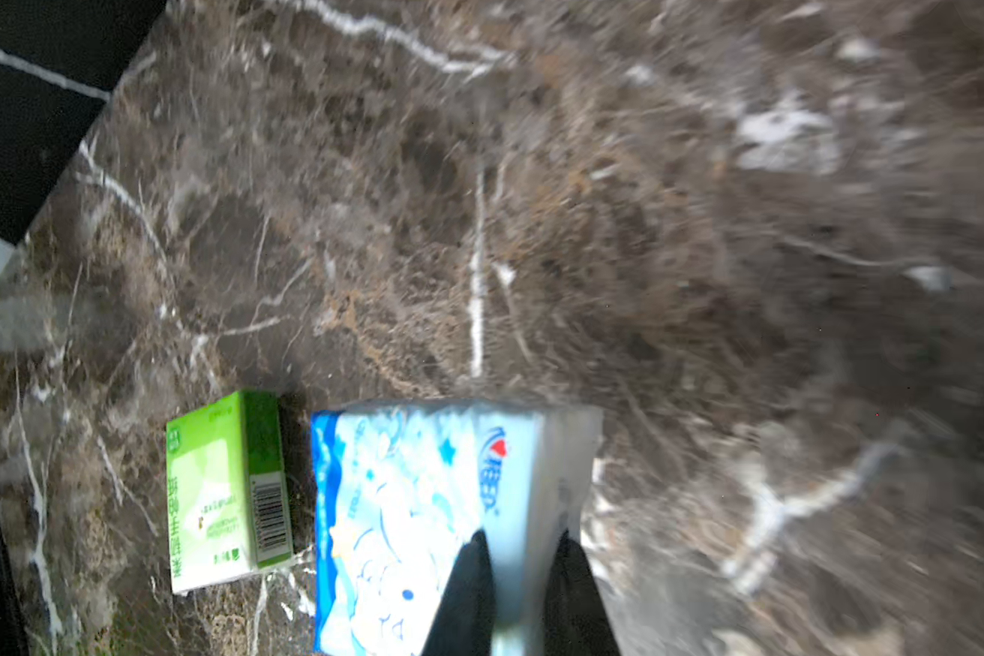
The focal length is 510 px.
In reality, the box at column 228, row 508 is 5 cm wide.
